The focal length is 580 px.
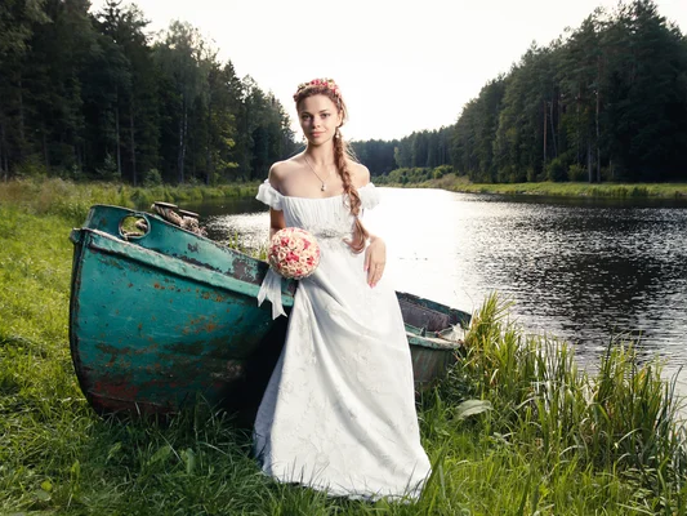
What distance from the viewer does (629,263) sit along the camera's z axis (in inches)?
521

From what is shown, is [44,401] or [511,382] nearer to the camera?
[44,401]

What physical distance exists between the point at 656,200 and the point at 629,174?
10489mm

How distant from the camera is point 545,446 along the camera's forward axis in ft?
12.5

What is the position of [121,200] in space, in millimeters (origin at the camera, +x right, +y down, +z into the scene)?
(-8074, -2090, 21177)

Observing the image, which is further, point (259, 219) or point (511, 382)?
point (259, 219)

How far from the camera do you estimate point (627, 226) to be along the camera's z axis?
19933mm

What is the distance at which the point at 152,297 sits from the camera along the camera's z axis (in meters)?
2.61

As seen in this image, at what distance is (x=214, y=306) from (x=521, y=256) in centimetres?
1292

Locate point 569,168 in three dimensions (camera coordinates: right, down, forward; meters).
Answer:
(19.60, -7.78, 49.65)

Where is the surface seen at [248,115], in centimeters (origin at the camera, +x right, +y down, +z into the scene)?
(-972, -1454, 5903)

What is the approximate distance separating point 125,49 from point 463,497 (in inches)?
1624

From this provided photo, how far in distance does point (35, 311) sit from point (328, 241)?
11.1ft

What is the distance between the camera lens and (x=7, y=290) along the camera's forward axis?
5.68 metres

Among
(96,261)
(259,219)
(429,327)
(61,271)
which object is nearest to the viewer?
(96,261)

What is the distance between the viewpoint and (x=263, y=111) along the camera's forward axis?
205 feet

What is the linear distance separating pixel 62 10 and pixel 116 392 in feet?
117

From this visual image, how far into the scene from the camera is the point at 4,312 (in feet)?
15.9

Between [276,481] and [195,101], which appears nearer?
[276,481]

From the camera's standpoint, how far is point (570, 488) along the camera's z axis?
3.33 meters

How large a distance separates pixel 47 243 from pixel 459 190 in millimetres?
62884

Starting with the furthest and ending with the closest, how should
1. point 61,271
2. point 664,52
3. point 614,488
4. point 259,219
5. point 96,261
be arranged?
point 664,52 → point 259,219 → point 61,271 → point 614,488 → point 96,261

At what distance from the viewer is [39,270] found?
7.18 metres
